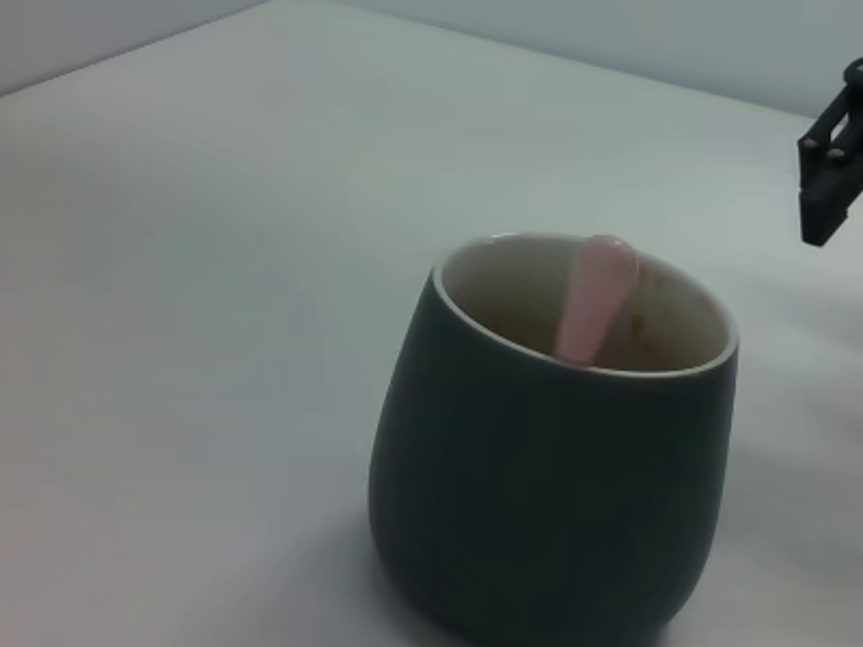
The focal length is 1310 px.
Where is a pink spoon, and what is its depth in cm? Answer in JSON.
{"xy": [603, 274], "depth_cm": 27.8}
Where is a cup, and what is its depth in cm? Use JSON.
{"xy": [546, 490], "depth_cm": 31.1}
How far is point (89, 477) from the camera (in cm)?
38.3
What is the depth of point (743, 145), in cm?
76.8
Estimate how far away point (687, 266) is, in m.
0.59
